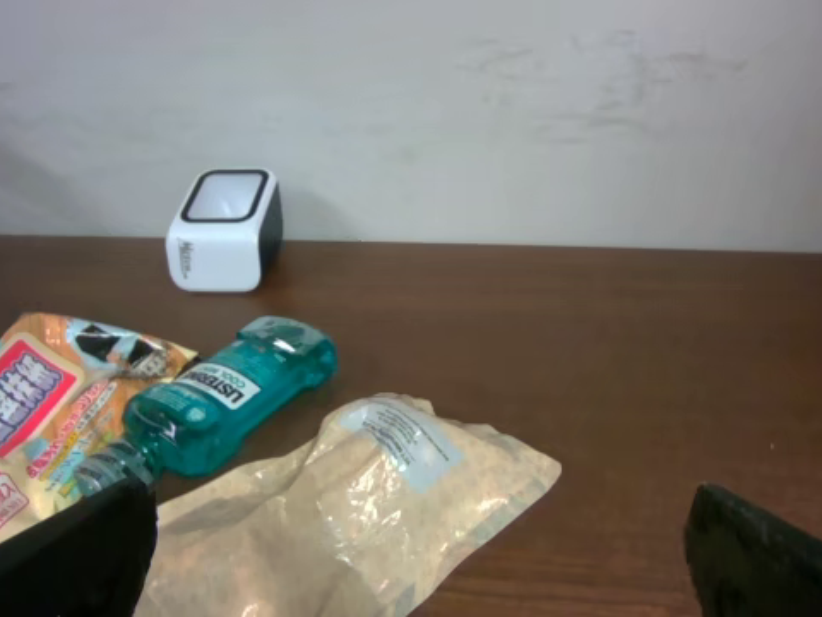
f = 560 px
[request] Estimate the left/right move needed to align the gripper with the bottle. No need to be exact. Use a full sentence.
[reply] The TCP must translate sideways to align with the bottle, by 133 mm to the left.
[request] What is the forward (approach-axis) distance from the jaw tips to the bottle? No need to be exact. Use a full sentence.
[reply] In the pointing direction, the distance still to close between the jaws and the bottle is 194 mm.
